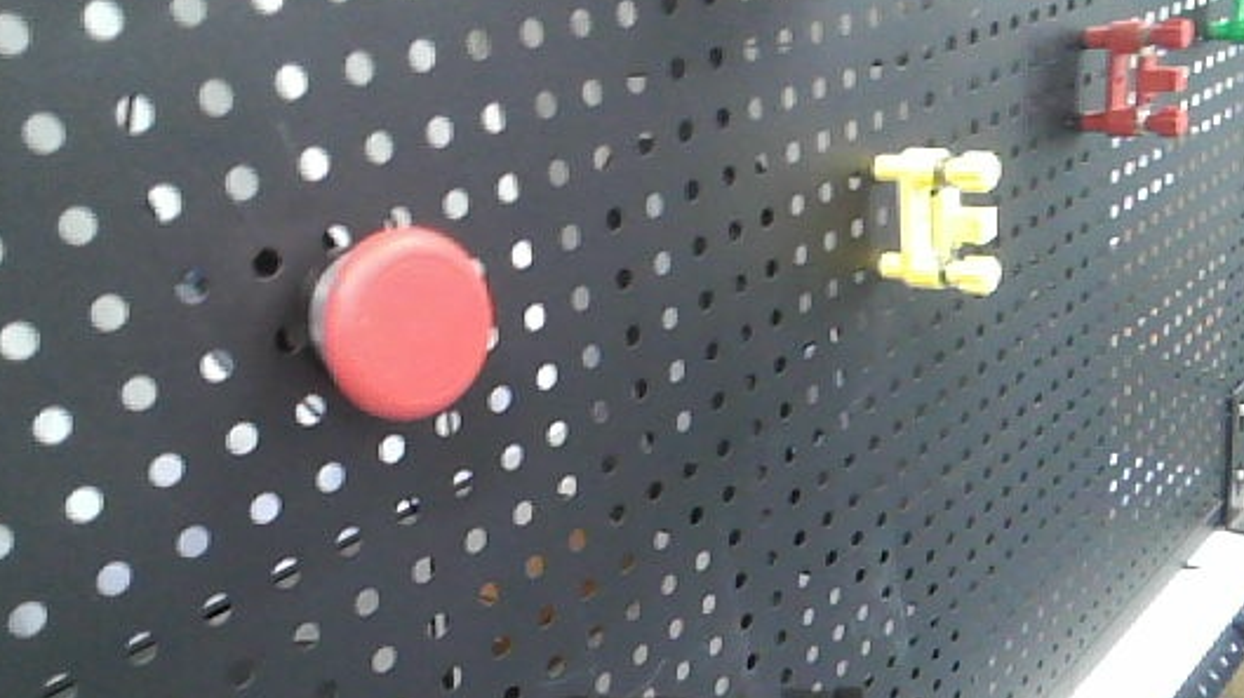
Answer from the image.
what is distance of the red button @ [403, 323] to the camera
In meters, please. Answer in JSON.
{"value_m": 0.232}

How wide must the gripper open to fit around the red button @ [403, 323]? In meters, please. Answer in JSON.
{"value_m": 0.040}

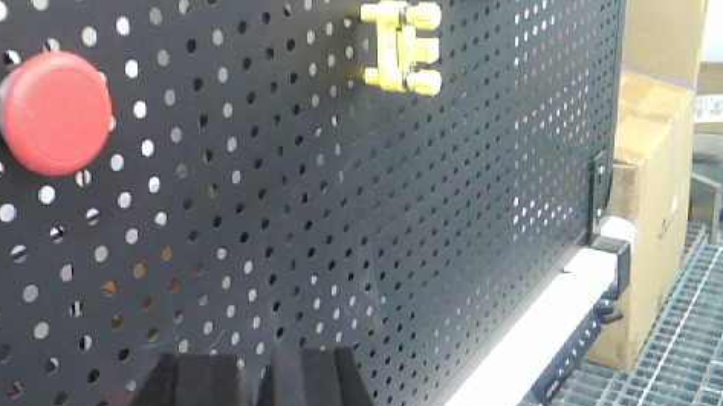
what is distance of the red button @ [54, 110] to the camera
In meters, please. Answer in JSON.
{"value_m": 0.233}

